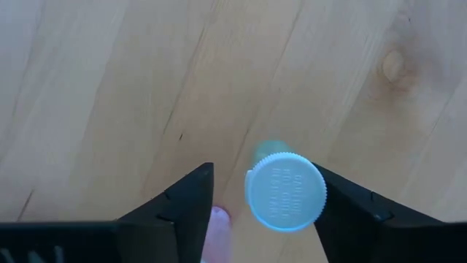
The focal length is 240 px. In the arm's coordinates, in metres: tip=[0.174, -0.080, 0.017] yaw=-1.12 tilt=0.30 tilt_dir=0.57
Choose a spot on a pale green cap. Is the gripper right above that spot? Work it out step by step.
Pale green cap: at (286, 191)
Where the gripper would land: (257, 174)
Offset right in the picture ≈ 0.007 m
Offset up in the picture ≈ 0.003 m
Picture right, in the arm's axes = (cos(yaw), sin(yaw)) = (cos(-1.12), sin(-1.12)) = (0.436, -0.900)
Picture up, in the arm's axes = (-sin(yaw), cos(yaw)) = (0.900, 0.436)
Move = offset right * picture right + offset up * picture up = 0.007 * (0.436, -0.900) + 0.003 * (0.900, 0.436) = (0.006, -0.005) m
Target = tip + move = (0.174, -0.080) + (0.006, -0.005) = (0.180, -0.085) m
Length of the move = sqrt(0.006^2 + (-0.005)^2) = 0.008 m
Lined up (within 0.02 m)? 0.008 < 0.02, so yes
